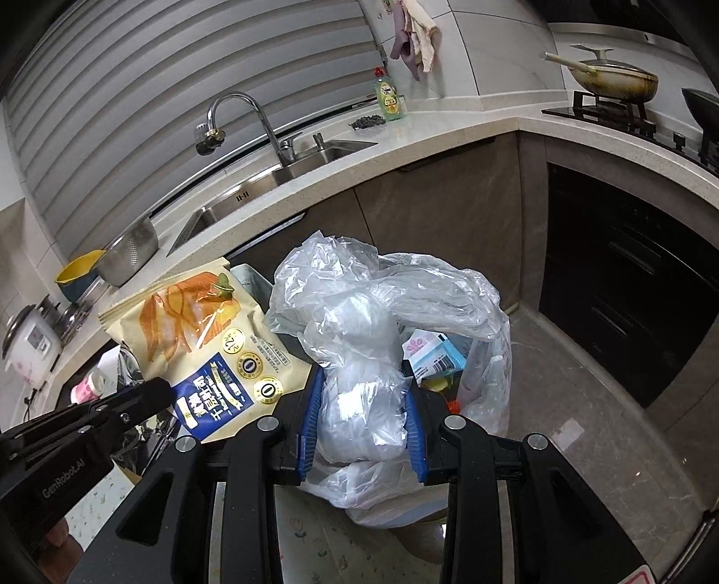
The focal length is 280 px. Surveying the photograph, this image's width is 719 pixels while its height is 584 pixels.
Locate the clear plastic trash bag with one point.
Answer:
(382, 315)

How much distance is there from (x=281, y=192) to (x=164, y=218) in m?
0.691

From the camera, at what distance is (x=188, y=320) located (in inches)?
5.74

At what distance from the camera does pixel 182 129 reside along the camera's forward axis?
729mm

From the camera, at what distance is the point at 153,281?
0.453 m

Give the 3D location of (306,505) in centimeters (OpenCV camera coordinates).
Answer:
(-4.9, 18.0, 19.5)

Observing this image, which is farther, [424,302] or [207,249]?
[207,249]

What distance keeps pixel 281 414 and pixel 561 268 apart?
924 mm

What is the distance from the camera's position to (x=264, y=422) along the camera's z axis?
0.252 ft

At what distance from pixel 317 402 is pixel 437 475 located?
0.051 m

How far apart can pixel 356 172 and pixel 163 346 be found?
0.472 metres

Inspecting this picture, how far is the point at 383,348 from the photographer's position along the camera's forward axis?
0.103 metres

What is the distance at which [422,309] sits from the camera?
0.348ft

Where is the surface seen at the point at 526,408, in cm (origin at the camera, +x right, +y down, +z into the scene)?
(55.8, 35.9, 77.5)

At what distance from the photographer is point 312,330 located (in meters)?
0.112

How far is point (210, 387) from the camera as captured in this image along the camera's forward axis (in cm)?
13.5

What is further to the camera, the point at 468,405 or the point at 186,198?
the point at 186,198
